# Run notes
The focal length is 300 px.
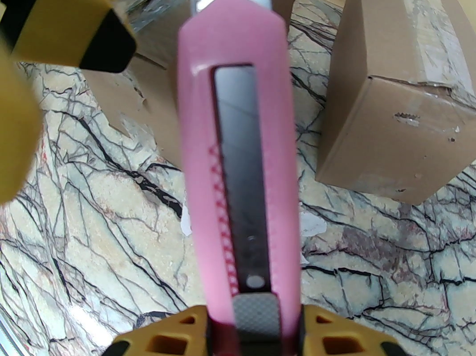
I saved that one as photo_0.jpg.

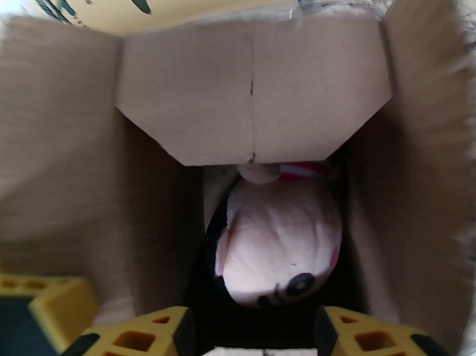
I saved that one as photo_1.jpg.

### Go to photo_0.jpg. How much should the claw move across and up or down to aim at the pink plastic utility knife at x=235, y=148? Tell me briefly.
The move is 0.7cm left and 5.5cm up.

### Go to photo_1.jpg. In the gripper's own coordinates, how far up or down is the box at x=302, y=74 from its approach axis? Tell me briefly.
5.7cm up relative to the gripper axis.

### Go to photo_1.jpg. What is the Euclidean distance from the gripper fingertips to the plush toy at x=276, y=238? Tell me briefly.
It measures 8.9cm.

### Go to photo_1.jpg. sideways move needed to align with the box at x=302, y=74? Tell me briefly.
1.7cm right to line up with the box at x=302, y=74.

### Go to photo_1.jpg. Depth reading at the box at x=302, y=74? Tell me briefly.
Around 12.0cm.

